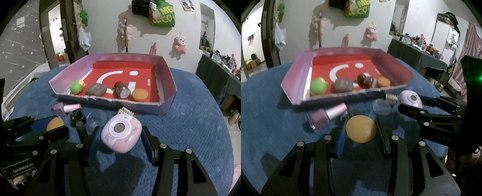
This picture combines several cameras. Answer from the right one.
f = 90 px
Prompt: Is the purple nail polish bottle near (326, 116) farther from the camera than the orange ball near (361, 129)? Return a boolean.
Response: True

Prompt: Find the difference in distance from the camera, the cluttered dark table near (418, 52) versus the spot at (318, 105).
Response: Something like 72.9 cm.

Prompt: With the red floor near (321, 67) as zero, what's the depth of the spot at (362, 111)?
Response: Around -11.4 cm, I think.

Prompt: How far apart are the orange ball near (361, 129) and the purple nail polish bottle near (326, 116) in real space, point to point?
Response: They're about 7.2 cm apart.

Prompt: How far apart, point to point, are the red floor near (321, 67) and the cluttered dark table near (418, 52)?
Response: Straight line: 116.0 cm.

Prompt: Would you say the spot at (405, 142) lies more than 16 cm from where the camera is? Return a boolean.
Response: False

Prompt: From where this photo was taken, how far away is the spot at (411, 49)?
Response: I'd say 102.5 cm.

